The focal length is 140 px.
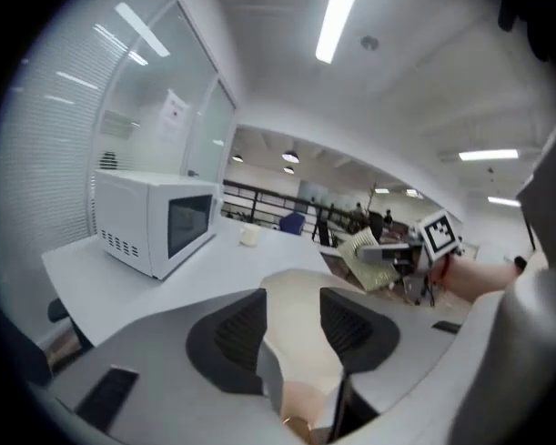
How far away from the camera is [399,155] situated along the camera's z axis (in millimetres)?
2258

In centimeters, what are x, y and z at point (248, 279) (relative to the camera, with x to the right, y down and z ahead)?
(-9.7, 18.9, 43.1)

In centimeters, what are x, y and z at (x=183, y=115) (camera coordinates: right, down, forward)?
(-101.8, -111.9, 107.1)

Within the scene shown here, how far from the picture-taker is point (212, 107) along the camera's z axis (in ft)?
4.774

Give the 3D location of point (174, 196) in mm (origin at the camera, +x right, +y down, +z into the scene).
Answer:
(-258, -64, 296)

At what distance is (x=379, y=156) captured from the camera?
231.3 centimetres

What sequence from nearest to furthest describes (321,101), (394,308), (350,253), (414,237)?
(394,308)
(414,237)
(350,253)
(321,101)

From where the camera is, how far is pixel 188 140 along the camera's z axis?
4.374ft

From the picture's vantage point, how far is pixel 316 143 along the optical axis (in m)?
2.335

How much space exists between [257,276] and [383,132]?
11.750 feet

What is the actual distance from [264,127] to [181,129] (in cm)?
157.3

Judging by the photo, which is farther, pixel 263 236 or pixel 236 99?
pixel 236 99

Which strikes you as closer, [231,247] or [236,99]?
[231,247]

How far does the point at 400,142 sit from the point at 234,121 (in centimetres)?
361.4

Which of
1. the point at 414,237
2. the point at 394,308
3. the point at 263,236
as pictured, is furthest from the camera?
the point at 263,236

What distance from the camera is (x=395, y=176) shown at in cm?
241.2

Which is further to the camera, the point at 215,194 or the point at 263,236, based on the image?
the point at 263,236

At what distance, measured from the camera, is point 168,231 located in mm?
309

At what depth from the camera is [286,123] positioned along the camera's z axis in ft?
7.317

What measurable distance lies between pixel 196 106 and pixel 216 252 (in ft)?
5.689

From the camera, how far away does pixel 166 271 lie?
0.316 metres

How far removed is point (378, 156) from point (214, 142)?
316.4cm

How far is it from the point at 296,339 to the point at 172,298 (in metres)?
0.312
